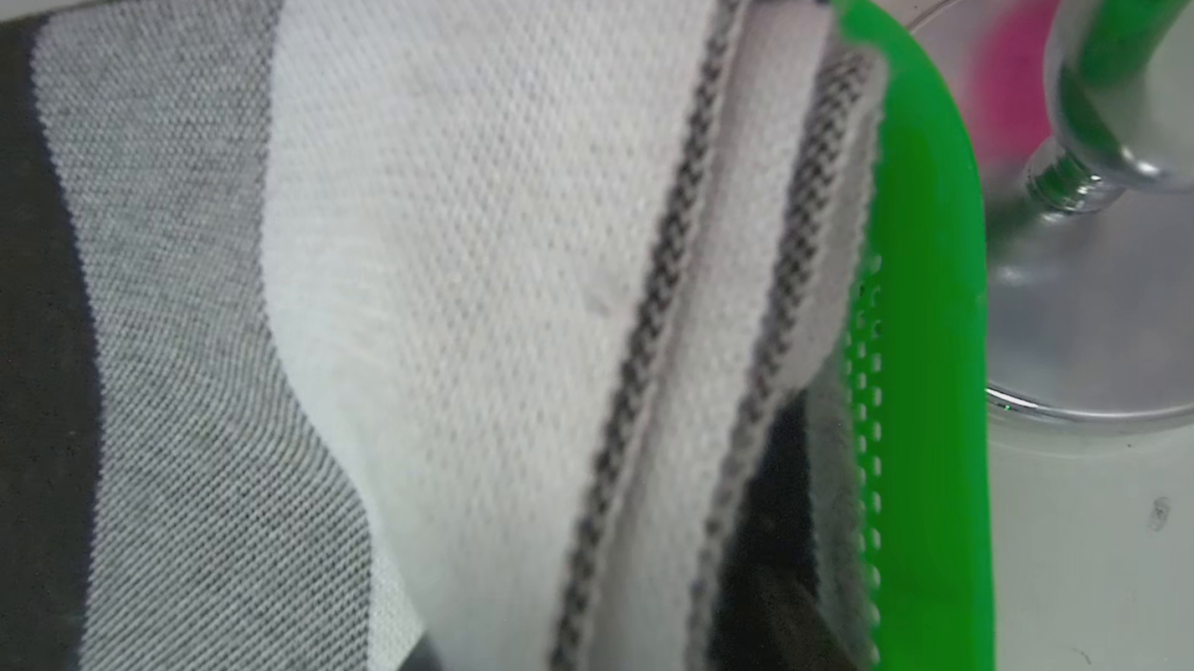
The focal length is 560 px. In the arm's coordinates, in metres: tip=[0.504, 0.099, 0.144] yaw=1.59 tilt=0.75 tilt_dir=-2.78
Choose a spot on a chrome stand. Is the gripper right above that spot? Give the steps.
Chrome stand: pixel (1136, 322)
Spot straight below the gripper: (680, 484)
Error right in the picture ≈ 0.142 m
Error up in the picture ≈ 0.053 m
Picture right, in the arm's axes = (cos(yaw), sin(yaw)) = (cos(1.59), sin(1.59)) = (-0.019, 1.000)
Picture up, in the arm's axes = (-sin(yaw), cos(yaw)) = (-1.000, -0.019)
Move = error right × picture right + error up × picture up = 0.142 × (-0.019, 1.000) + 0.053 × (-1.000, -0.019) = (-0.056, 0.141) m
Goal = tip + move = (0.504, 0.099) + (-0.056, 0.141) = (0.448, 0.240) m
Distance to move = √((-0.056)² + 0.141²) = 0.152 m
Lined up (within 0.02 m)? 0.152 ≥ 0.02, so no
